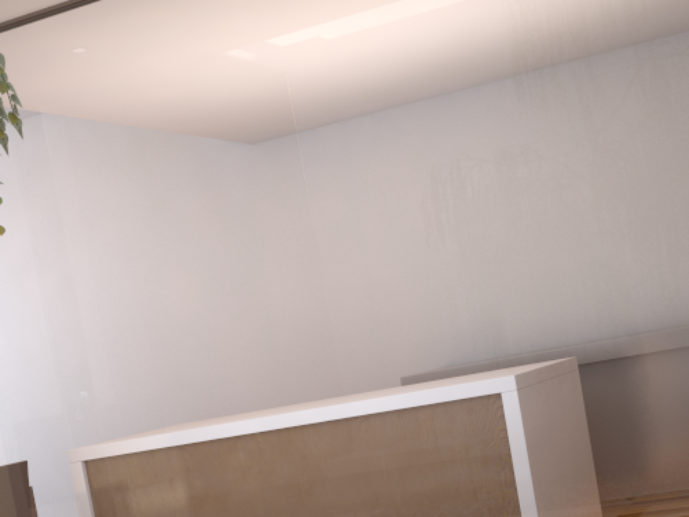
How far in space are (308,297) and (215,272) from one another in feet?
1.33

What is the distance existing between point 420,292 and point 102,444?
150 centimetres

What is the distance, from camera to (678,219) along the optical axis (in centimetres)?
366

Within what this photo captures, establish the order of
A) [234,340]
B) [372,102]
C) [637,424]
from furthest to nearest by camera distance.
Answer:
[234,340] > [372,102] > [637,424]

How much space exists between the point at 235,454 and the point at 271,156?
1118mm

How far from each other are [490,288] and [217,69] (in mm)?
1331

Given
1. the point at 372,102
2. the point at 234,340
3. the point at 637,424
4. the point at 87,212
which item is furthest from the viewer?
the point at 87,212

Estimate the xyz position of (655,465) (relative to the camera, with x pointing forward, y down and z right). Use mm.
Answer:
(3686, 680, 1031)

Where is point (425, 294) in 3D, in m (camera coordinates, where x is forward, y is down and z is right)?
(4.08, 0.13, 0.28)

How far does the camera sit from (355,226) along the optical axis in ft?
13.8

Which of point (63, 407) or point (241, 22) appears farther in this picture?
point (63, 407)

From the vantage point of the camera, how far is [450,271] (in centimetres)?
403

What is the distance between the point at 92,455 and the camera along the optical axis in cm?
476

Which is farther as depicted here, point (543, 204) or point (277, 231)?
point (277, 231)

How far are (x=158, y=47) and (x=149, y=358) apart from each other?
1.16 metres

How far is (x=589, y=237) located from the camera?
3798 millimetres

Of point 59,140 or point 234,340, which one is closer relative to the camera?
point 234,340

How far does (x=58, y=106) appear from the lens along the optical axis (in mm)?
4802

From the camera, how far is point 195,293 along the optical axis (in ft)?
14.8

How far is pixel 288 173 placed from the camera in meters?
4.33

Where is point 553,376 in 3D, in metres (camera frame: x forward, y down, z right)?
(3.85, 0.39, 0.71)

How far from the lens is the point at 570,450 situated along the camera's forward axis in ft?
12.6

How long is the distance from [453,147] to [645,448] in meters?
1.23
